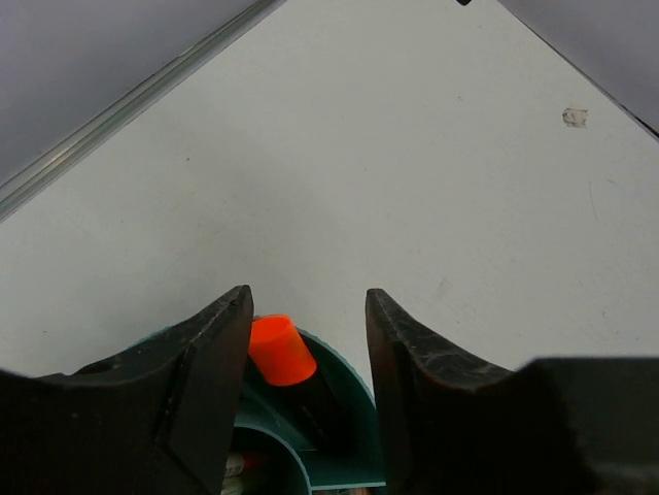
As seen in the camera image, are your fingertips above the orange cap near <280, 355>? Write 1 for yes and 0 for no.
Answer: 1
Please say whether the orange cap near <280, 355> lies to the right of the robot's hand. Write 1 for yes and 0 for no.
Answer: 0
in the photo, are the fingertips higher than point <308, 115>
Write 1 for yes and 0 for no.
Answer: 0
